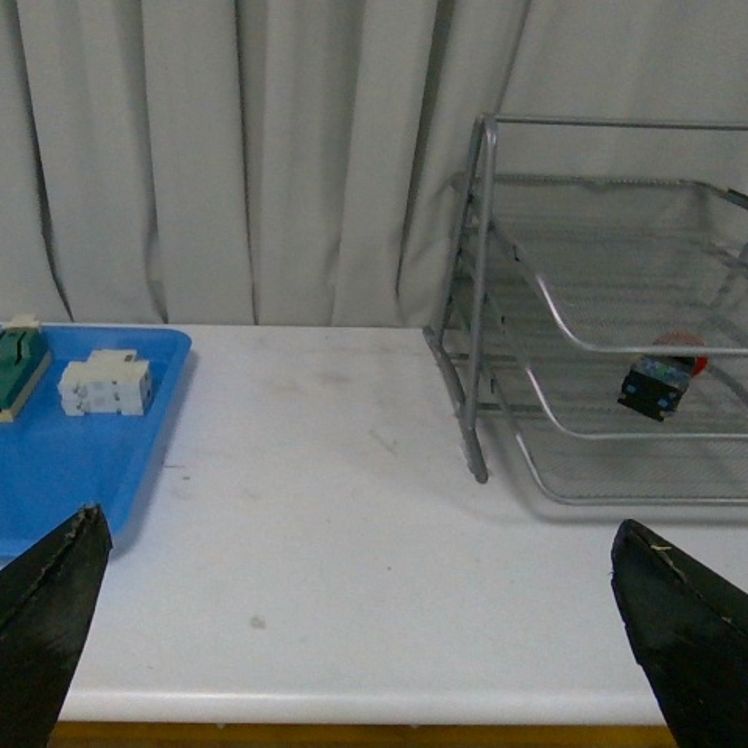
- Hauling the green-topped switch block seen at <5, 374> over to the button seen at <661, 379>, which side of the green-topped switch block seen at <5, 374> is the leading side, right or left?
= right
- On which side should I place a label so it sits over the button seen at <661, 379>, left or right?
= right
